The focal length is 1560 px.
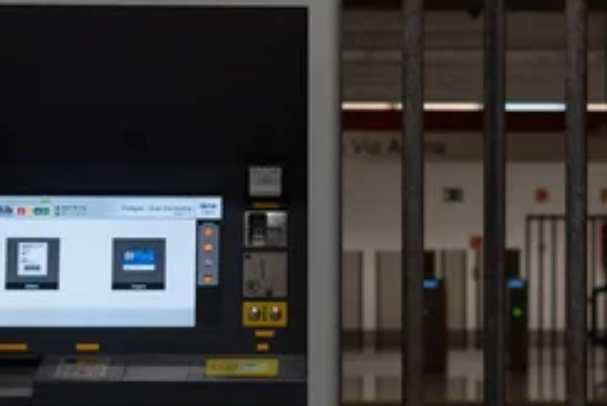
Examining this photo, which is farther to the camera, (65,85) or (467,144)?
(467,144)

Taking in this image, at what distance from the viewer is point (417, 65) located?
11.2 ft

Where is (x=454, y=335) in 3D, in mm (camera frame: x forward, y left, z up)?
(23392, -2272, -1994)

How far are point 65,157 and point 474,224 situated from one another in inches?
648

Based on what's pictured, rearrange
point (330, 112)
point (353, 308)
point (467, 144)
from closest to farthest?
point (330, 112) → point (467, 144) → point (353, 308)

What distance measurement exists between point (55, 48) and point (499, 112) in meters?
0.95

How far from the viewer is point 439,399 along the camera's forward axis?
14852 mm

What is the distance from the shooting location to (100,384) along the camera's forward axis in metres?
3.07

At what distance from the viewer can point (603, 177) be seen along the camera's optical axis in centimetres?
1853

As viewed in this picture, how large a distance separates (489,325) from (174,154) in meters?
0.80

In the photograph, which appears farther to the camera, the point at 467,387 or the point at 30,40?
the point at 467,387

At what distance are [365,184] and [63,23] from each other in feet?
49.4

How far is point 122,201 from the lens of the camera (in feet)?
10.5

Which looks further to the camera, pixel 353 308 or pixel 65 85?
pixel 353 308

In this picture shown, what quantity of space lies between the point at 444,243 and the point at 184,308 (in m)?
16.3

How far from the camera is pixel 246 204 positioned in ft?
10.6

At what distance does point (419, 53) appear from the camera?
3415mm

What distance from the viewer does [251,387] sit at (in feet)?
10.0

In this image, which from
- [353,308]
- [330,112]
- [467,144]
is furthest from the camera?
[353,308]

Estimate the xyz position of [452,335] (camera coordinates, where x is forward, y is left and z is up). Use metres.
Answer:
(23.43, -2.24, -2.00)

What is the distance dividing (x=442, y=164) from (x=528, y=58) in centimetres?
186

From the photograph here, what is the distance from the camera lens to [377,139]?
52.6ft

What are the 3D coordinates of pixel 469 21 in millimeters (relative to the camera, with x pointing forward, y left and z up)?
(13153, -1396, 1531)
